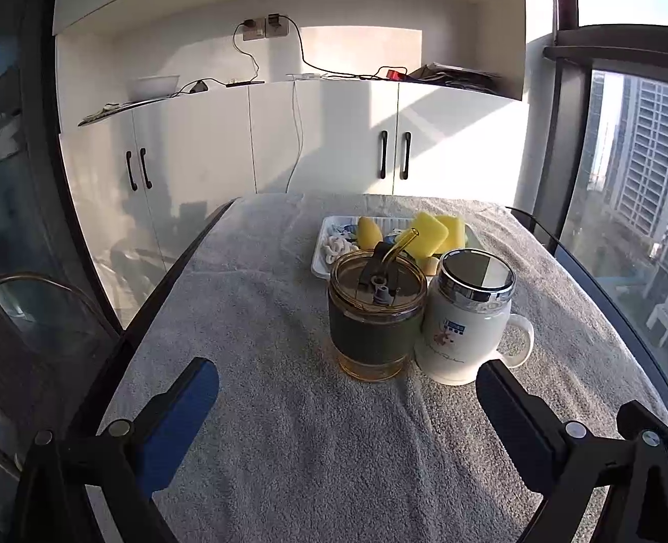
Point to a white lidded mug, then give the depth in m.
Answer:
(468,319), 0.251 m

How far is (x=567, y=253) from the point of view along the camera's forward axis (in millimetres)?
537

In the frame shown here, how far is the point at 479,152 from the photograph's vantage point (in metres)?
0.76

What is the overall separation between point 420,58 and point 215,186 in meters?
0.87

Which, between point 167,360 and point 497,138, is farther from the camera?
point 497,138

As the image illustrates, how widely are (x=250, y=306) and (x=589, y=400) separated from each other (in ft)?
1.46

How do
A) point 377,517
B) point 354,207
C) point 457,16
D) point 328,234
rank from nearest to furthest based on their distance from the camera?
1. point 377,517
2. point 328,234
3. point 354,207
4. point 457,16

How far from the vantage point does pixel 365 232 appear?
472mm

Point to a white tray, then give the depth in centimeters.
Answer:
[318,262], 44.7 centimeters

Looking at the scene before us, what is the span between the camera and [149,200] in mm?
864

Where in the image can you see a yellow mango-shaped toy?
(369, 237)

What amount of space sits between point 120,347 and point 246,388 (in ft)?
0.66

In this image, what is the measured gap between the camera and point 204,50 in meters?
0.94

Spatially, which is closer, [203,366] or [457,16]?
[203,366]

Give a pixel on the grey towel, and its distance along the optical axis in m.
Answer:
(297, 457), 0.238 m

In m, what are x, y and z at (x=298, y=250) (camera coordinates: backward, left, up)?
(-0.530, 0.060, 0.036)

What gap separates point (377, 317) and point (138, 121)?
3.004ft

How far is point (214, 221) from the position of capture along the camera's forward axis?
0.65 m

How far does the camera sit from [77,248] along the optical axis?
3.127 feet

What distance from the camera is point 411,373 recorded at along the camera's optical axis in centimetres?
31.0

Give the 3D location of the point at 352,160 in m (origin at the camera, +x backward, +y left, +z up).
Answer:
(-0.797, -0.048, 0.293)

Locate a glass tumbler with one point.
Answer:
(376, 319)
